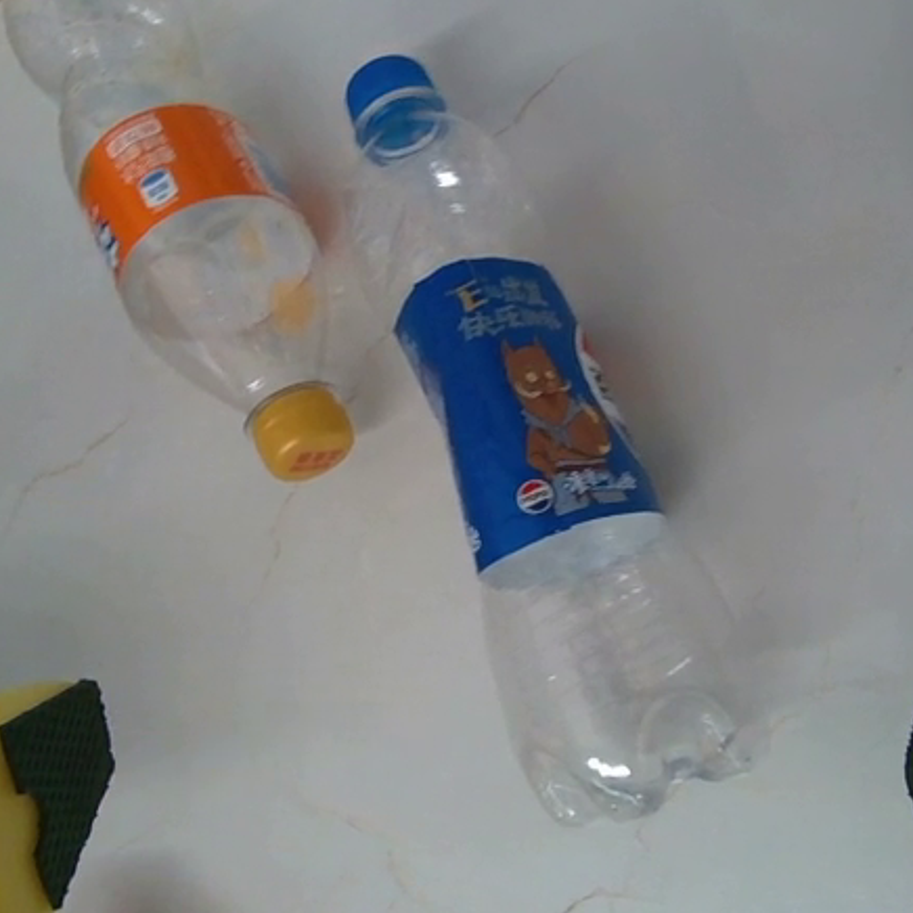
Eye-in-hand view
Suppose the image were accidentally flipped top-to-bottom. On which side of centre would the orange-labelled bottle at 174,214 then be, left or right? left
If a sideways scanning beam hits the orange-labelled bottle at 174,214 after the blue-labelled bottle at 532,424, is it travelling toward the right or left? left
